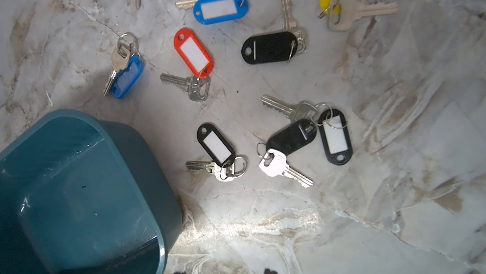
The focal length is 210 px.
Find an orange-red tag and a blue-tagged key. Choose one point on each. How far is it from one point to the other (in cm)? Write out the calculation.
Orange-red tag: pixel (190, 48), depth: about 19.8 cm
Blue-tagged key: pixel (227, 7), depth: about 18.0 cm
Offset across the image: about 4.3 cm
Depth offset = 19.8 - 18.0 = 1.8 cm
Total distance = sqrt(offset across the image^2 + depth offset^2) = sqrt(4.3^2 + 1.8^2) = 4.7 cm
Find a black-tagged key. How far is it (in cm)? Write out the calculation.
Location: (299, 133)
Edges: (286, 127), (298, 149)
Apparent span = sqrt((298 - 286)^2 + (149 - 127)^2) = 25 px
Actual span: about 2.2 cm
Depth = focal length * actual span / apparent span = 210 * 2.2 / 25 = 18.5 cm
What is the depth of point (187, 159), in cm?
22.2
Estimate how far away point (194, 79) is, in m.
0.20
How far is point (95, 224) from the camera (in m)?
0.26
